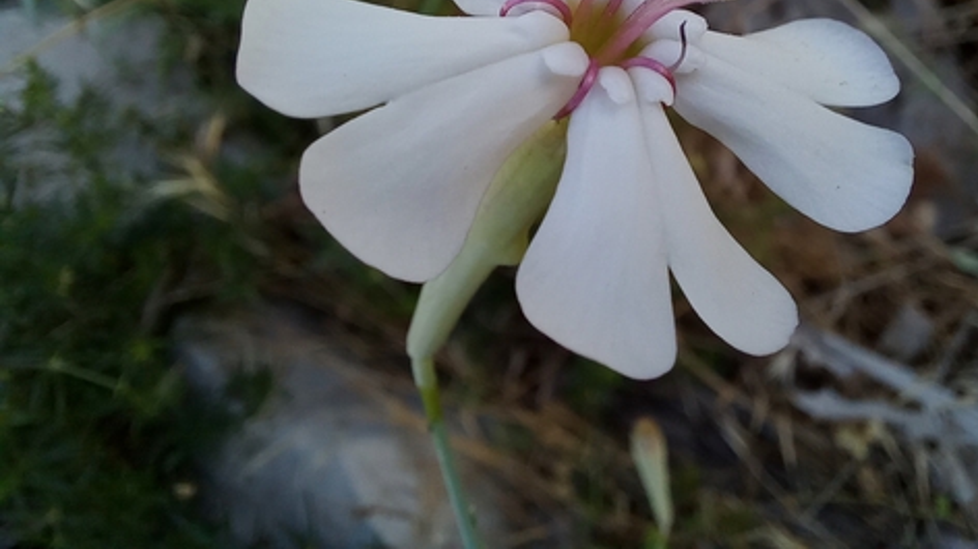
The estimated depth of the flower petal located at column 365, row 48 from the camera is 8.2 centimeters.
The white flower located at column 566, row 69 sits 8.2 centimeters from the camera.
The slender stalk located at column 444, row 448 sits 9.5 centimeters from the camera.
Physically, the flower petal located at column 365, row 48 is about 1.9 centimeters in length.
